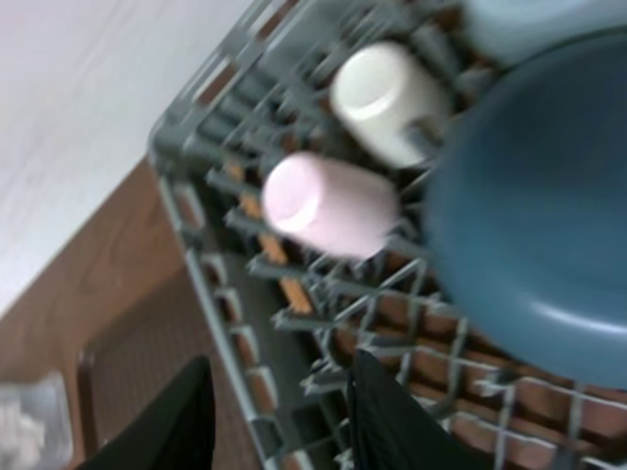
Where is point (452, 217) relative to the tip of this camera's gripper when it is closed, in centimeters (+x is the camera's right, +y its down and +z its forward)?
(8.5, -4.4, 14.7)

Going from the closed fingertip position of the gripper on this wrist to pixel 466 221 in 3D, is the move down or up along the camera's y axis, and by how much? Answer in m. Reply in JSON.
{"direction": "up", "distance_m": 0.042}

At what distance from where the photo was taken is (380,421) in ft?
0.22

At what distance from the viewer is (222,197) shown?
1.610 ft

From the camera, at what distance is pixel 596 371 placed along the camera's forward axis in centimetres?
21.3

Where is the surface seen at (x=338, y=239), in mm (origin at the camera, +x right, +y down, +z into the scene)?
(17, 3, 302)

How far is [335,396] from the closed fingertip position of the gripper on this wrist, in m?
0.31

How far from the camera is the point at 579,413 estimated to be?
286 mm

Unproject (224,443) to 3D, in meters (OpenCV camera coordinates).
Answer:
(-0.096, 0.222, 0.444)

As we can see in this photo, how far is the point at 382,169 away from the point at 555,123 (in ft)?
0.57

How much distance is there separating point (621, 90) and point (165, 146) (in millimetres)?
401

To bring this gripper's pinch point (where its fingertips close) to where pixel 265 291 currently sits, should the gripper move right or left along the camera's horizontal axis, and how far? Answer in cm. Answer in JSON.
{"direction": "left", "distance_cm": 4.0}

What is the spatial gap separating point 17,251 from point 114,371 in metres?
0.29

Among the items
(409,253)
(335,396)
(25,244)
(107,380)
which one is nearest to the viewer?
(409,253)

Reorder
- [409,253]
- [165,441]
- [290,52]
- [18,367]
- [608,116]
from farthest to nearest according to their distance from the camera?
[18,367] > [290,52] > [409,253] > [608,116] > [165,441]

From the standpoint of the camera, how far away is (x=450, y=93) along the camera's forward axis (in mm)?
346

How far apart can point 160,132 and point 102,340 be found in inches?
12.91

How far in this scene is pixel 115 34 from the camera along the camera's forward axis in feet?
1.50

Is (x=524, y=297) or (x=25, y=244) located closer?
(x=524, y=297)

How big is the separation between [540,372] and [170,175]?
1.223ft

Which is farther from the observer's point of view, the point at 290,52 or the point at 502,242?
the point at 290,52

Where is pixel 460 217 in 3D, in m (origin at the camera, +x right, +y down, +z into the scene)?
(0.079, -0.010, 0.238)

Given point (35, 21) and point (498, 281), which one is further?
point (35, 21)

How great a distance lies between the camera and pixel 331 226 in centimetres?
29.1

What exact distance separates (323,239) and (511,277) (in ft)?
0.40

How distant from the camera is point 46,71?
45.4cm

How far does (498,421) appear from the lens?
0.31 metres
